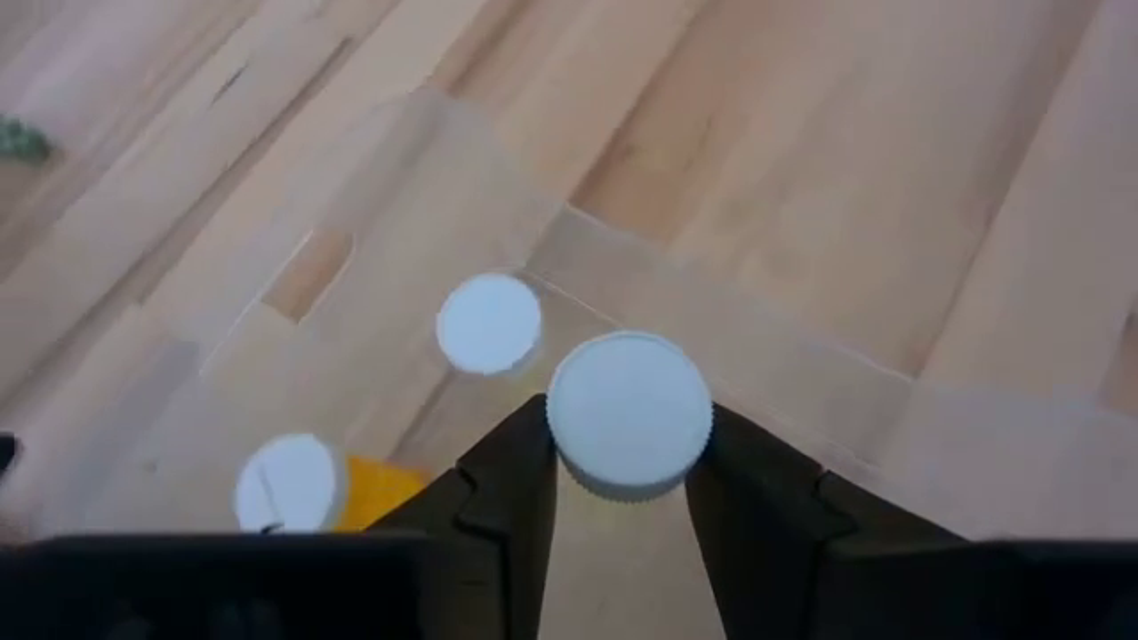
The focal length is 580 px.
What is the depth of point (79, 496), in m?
0.210
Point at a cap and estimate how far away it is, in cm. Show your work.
Location: (630, 397)
Endpoints: (601, 338), (663, 493)
Apparent size = √((663 - 601)² + (493 - 338)²) = 167 px
Real size ≈ 2.5 cm
Depth = focal length · real size / apparent size = 580 · 2.5 / 167 = 8.7 cm
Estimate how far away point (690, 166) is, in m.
0.227
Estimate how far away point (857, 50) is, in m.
0.236
